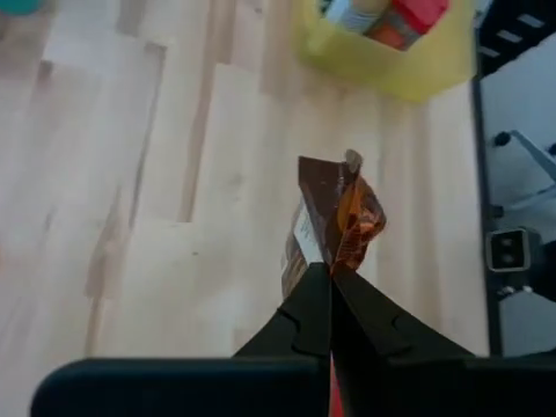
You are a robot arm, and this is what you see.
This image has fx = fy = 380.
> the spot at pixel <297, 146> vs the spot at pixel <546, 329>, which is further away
The spot at pixel <546, 329> is deeper.
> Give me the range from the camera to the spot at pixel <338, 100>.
Roughly 15.4 inches from the viewpoint.
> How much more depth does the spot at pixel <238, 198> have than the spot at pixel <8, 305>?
Something like 2.9 inches.
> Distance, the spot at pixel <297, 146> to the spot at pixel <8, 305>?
Around 10.1 inches, point to point.
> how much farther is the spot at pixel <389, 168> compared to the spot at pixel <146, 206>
Close to 3.7 inches.
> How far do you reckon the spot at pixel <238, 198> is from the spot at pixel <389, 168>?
Somewhere around 6.7 inches.
